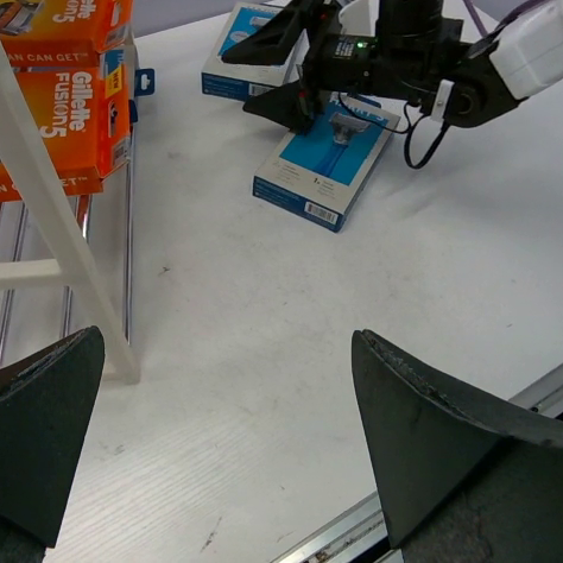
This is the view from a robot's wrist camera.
Seen from the wrist camera, the orange box at (x=48, y=29) is offset from the fingertips by 0.152 m to the left.
